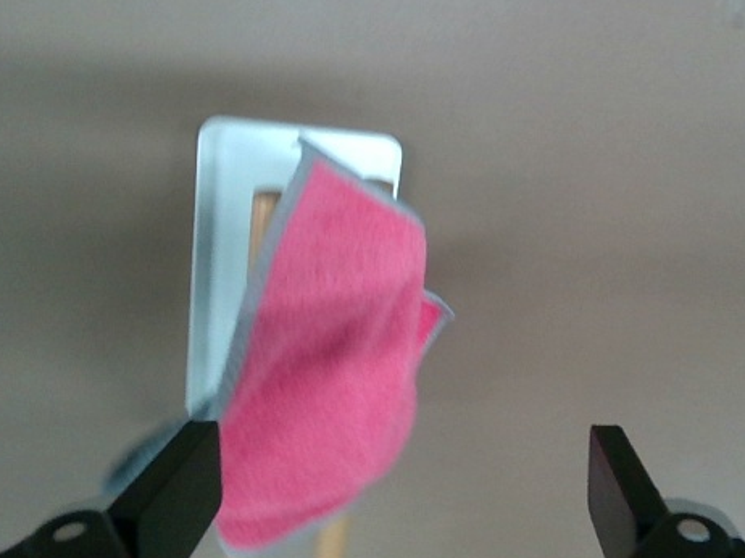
(1) Tell me the along-axis distance from the gripper's tips to the white tray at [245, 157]. No need to be exact. Tell me briefly.
Solution: 17 cm ahead.
(2) Is the white tray sitting left or right of the fingertips? Tell me briefly.
Solution: Easy: left.
(3) For the white tray, give the up-or-down offset from the gripper's boresight in the wrist image. No need to be exact. Tell me briefly.
Solution: Moving 7 cm up aligns it.
